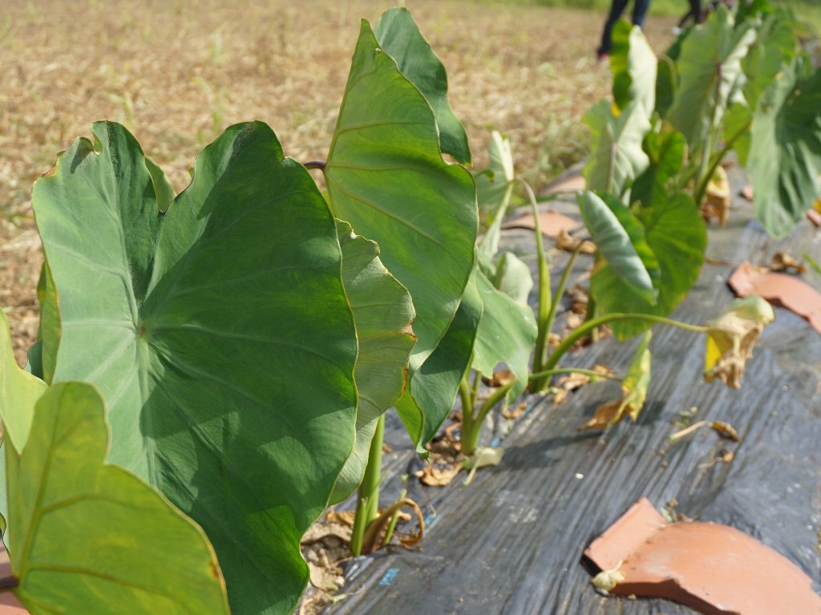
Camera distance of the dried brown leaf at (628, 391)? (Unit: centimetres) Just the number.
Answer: 181.0
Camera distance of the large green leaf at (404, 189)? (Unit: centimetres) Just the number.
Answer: 130.3
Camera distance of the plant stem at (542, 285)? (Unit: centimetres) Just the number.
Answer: 190.7
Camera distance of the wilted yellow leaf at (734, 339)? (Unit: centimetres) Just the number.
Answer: 175.7
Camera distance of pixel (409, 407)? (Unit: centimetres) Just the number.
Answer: 134.2
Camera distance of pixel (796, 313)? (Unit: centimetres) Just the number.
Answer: 226.7
